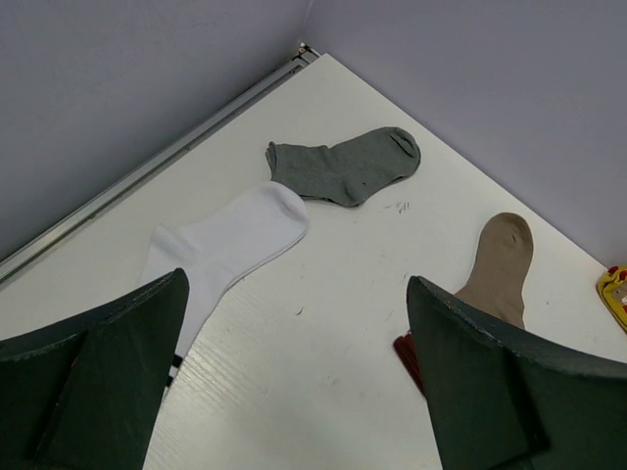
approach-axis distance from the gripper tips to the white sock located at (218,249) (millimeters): 169
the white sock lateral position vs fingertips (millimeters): left: 96
